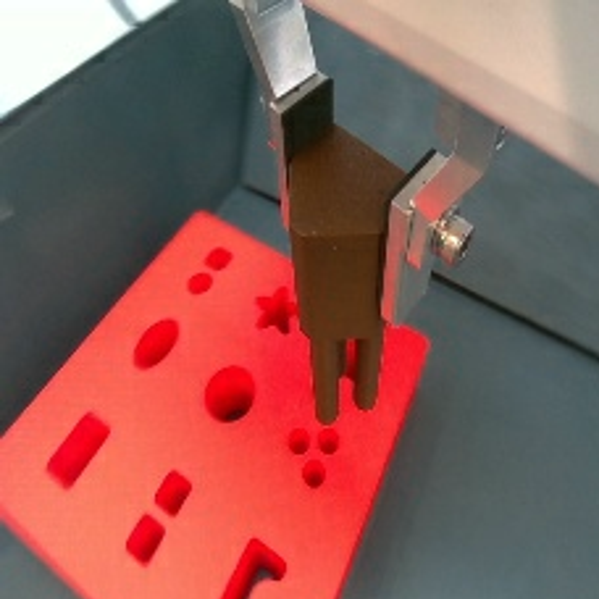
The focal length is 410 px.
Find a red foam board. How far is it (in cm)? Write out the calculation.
Location: (179, 461)
Edge pixels: (61, 370), (356, 540)
Size in the image = √((356 - 61)² + (540 - 370)²) = 340 px
Real size ≈ 22.8 cm
Depth = focal length × real size / size in the image = 410 × 22.8 / 340 = 27.5 cm
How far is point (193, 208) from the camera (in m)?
0.425
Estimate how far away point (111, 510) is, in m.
0.250
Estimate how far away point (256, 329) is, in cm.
31.8
